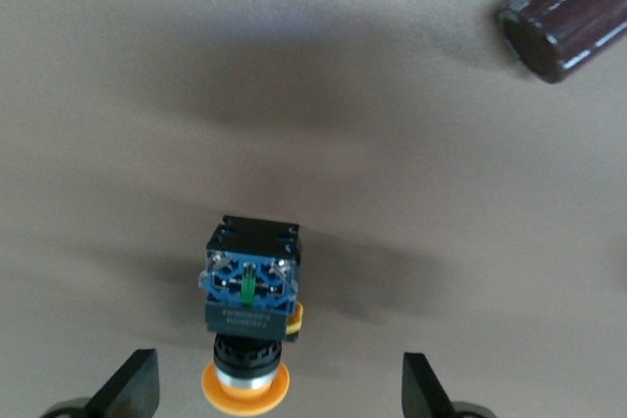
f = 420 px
Is the yellow button located at (247,311) on the gripper's right or left side? Answer: left
Robot, how far up or down in your own frame do you need to shift to line up with the yellow button located at (247,311)? Answer: 2.1 centimetres up
